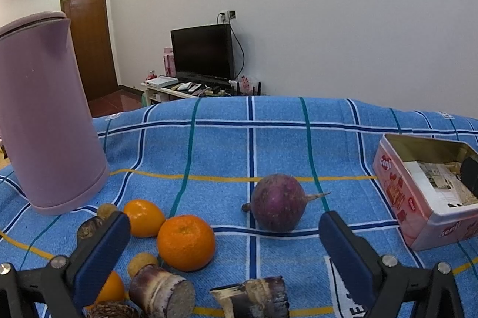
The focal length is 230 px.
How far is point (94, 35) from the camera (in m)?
3.287
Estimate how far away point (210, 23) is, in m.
1.766
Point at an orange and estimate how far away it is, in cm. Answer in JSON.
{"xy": [186, 242], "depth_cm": 15.6}
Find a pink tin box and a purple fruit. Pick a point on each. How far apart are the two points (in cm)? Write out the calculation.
Pink tin box: pixel (404, 183), depth ≈ 17.5 cm
Purple fruit: pixel (278, 198), depth ≈ 17.6 cm
Offset across the image ≈ 14.0 cm
Depth offset = 17.6 − 17.5 = 0.1 cm
Total distance = √(offset across the image² + depth offset²) = √(14.0² + 0.1²) = 14.0 cm
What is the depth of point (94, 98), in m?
3.721
